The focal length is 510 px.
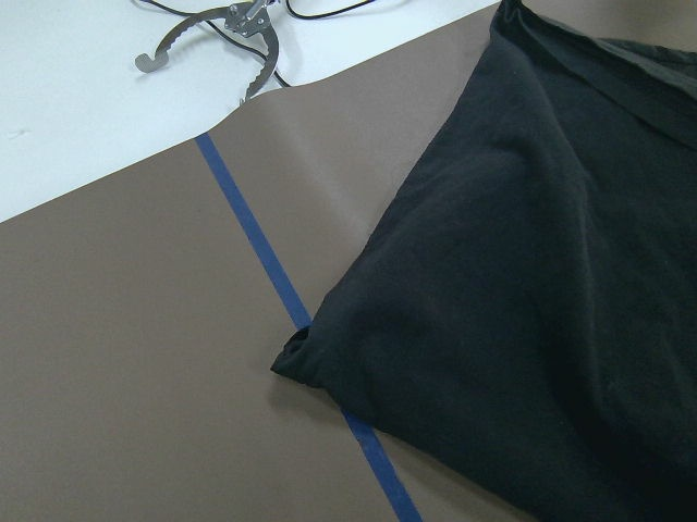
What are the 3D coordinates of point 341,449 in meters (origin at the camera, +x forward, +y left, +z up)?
(0.266, 0.004, -0.098)

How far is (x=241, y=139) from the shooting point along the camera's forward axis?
1.171 feet

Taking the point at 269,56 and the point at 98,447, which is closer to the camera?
the point at 98,447

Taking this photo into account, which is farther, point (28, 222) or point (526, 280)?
point (28, 222)

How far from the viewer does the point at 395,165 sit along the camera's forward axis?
34.3 cm

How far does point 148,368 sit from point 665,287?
29.6 centimetres

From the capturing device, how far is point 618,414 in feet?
0.85

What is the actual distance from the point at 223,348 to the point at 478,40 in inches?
11.74

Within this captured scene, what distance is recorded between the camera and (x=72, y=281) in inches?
12.42

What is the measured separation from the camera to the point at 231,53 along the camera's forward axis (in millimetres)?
542

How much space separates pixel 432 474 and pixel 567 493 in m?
0.07

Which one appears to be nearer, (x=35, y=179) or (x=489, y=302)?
(x=489, y=302)

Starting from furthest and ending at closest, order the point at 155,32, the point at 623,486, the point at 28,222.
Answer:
the point at 155,32
the point at 28,222
the point at 623,486

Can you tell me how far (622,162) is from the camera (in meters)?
0.32

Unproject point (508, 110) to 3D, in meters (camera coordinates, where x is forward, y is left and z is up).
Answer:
(0.349, -0.109, 0.106)

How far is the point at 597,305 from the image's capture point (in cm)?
28.5

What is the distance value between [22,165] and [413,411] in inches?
17.51

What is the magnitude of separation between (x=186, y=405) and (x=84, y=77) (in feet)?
1.38

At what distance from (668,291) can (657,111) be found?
0.432 ft

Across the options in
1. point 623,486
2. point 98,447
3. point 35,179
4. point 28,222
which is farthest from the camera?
point 35,179

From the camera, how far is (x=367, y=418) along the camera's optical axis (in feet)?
0.89

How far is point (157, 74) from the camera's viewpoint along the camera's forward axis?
533mm

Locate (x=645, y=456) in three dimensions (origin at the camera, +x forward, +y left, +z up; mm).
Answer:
(252, -148, -96)
